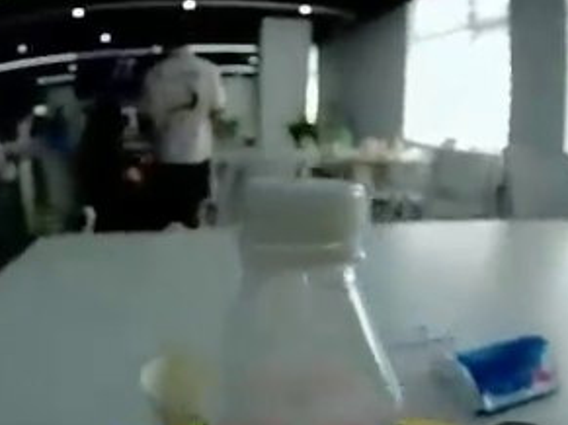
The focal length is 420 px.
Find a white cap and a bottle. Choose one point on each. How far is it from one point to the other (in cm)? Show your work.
White cap: at (301, 223), depth ≈ 8.9 cm
Bottle: at (305, 418), depth ≈ 8.7 cm
Gap in the image plane ≈ 4.3 cm
Depth gap = 8.9 − 8.7 = 0.2 cm
Distance = √(gap in the image plane² + depth gap²) = √(4.3² + 0.2²) = 4.3 cm
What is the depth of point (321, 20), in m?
5.46
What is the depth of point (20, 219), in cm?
276.4
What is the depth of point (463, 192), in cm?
246.1
